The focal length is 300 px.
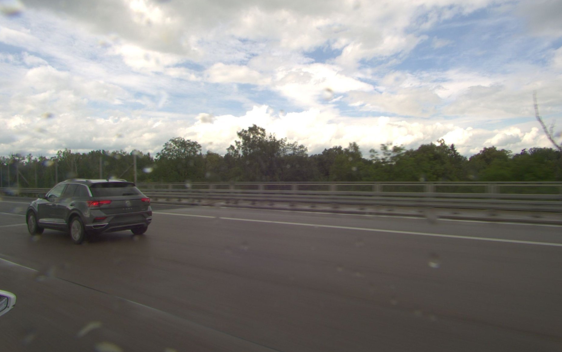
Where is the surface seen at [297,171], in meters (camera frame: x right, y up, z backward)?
(3.71, 1.00, -68.08)

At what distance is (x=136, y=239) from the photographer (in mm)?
7135

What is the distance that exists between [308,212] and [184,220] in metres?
6.00

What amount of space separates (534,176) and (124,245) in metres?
34.3

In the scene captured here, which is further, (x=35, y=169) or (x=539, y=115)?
(x=35, y=169)

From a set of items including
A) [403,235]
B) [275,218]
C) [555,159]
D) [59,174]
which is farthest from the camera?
[59,174]

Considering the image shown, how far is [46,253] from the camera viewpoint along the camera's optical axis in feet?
19.7

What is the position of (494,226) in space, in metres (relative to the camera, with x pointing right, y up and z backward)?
(7.20, -1.62, -10.07)

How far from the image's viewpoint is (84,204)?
7097mm

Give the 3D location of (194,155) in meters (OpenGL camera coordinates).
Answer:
(-21.77, 4.95, -74.32)

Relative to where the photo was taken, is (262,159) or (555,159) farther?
(262,159)

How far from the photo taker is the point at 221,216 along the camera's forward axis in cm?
1289

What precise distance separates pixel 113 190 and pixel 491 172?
94.6ft

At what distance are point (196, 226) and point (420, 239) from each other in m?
6.80

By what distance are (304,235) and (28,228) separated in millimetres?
8657

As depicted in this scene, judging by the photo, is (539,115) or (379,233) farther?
(539,115)

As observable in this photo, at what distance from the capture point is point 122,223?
632cm

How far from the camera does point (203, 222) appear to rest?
1093cm

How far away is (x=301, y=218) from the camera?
39.6 ft

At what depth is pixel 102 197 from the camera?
6.79 metres

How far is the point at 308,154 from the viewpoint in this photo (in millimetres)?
68258

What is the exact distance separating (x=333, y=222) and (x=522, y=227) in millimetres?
6082

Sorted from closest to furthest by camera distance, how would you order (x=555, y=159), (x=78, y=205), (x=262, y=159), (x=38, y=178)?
(x=78, y=205), (x=555, y=159), (x=38, y=178), (x=262, y=159)
